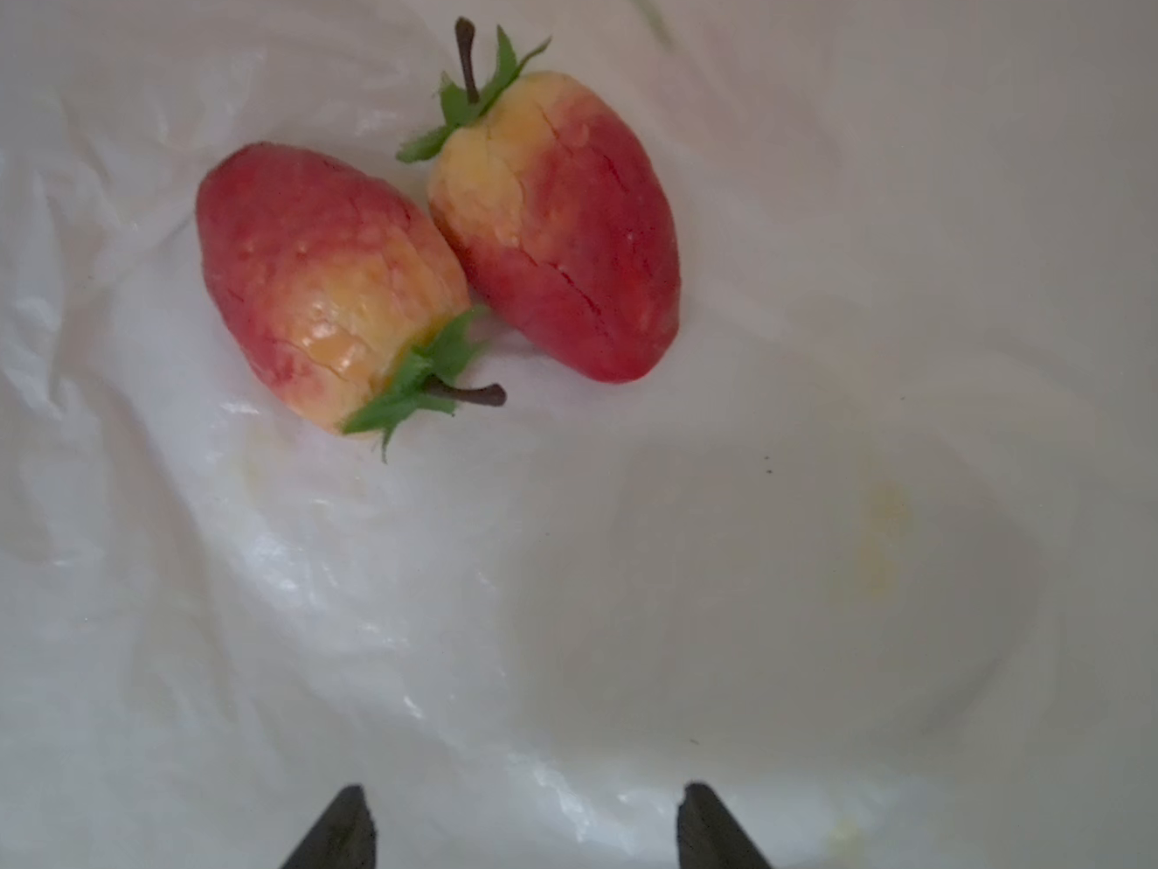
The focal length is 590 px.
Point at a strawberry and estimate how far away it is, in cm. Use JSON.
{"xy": [551, 211], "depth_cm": 14.5}
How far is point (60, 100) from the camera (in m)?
0.159
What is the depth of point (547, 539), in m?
0.165
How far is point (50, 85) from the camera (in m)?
0.159
